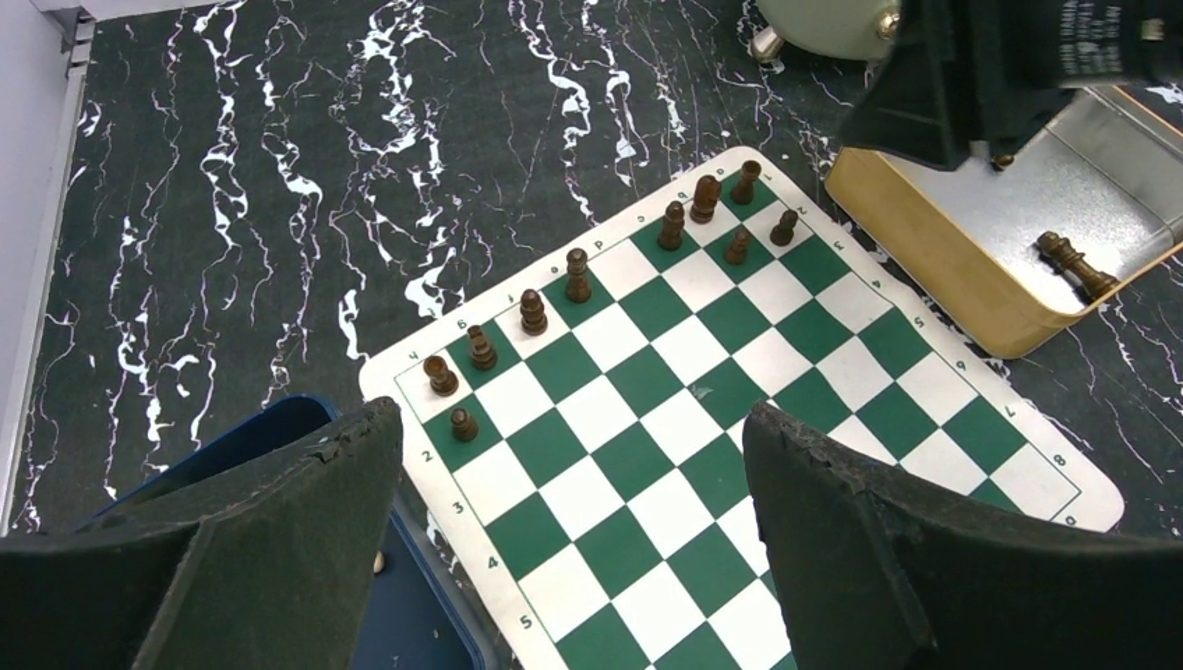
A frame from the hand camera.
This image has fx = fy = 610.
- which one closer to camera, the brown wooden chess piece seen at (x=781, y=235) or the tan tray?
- the tan tray
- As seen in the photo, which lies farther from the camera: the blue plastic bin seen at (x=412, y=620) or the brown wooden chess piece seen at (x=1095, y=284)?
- the brown wooden chess piece
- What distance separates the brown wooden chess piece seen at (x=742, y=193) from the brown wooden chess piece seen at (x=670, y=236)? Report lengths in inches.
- 2.7 inches
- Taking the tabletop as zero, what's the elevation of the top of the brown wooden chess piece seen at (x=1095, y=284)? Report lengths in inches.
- 0.7 inches
